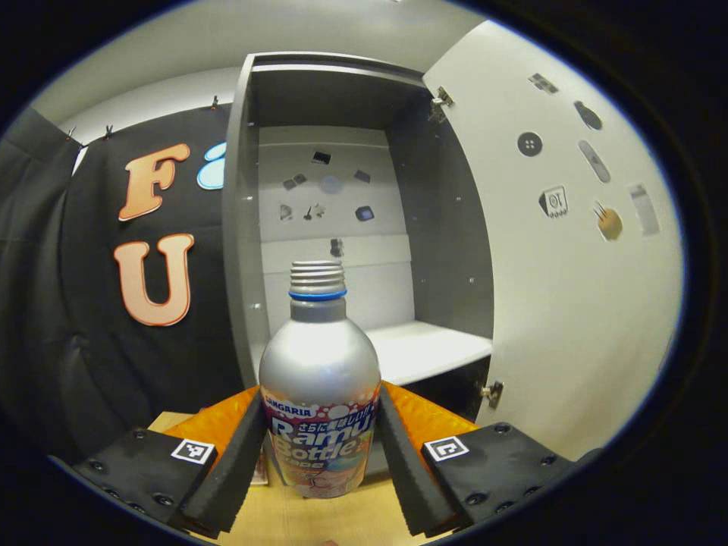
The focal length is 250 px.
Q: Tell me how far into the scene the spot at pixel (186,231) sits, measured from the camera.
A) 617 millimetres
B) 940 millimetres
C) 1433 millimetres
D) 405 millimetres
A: A) 617 millimetres
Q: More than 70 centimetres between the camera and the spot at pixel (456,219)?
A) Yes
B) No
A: B) No
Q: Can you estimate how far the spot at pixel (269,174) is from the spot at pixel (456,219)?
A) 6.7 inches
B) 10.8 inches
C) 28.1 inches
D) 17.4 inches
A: D) 17.4 inches
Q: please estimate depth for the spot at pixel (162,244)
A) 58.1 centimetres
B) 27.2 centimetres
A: A) 58.1 centimetres
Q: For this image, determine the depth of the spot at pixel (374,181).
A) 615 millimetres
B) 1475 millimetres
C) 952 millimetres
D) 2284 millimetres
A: A) 615 millimetres
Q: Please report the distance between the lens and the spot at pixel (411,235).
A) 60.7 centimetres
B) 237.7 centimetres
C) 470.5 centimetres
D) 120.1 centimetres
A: A) 60.7 centimetres
